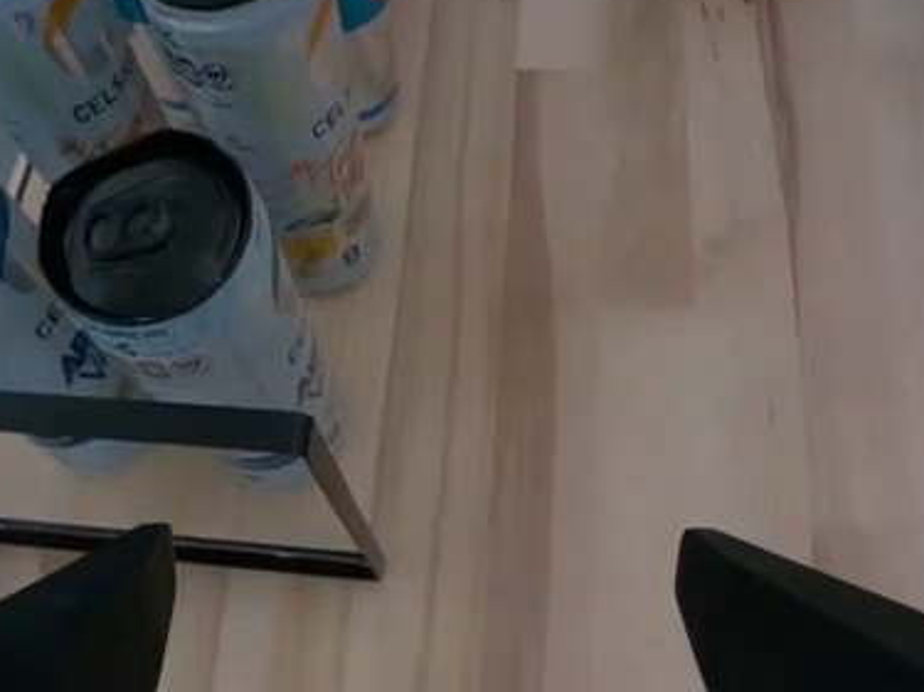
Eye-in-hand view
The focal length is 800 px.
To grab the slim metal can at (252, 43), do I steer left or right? left
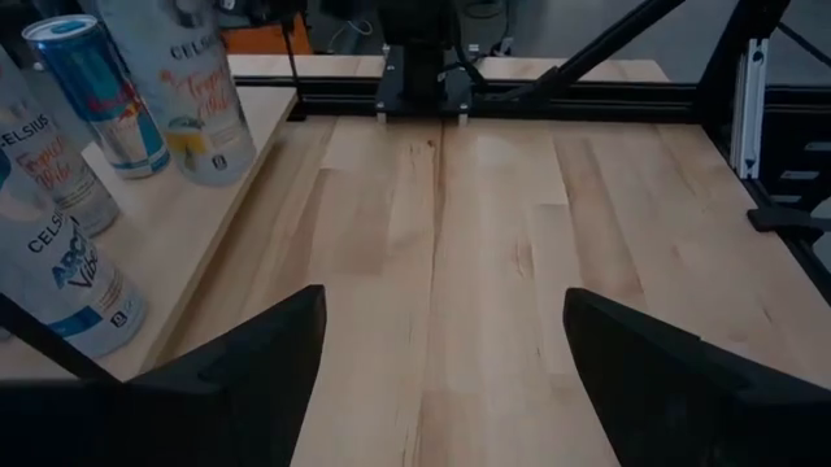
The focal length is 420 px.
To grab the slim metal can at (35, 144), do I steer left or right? left
